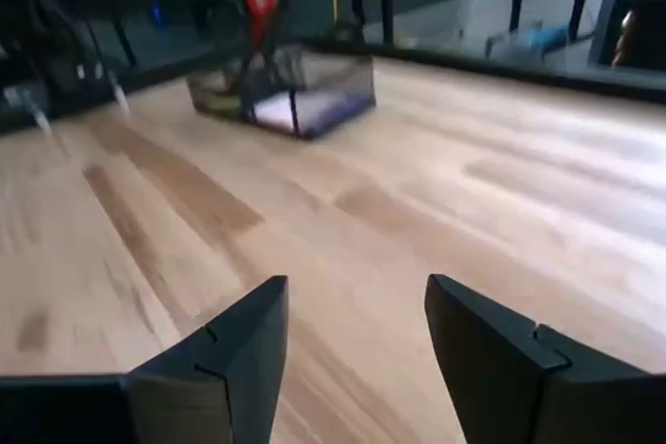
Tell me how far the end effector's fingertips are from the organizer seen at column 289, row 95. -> 347 millimetres.
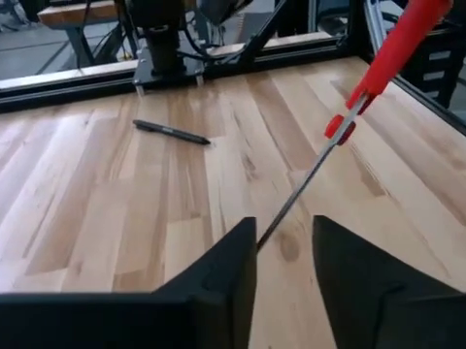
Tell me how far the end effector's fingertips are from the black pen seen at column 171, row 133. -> 369 millimetres.
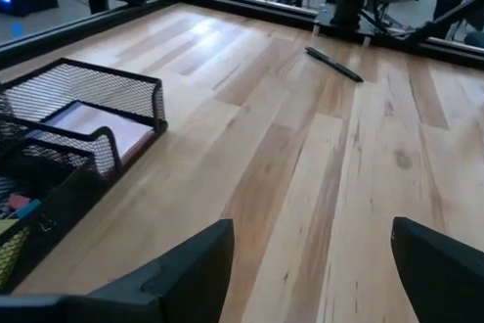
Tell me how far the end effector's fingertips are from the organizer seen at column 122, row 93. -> 283 millimetres.
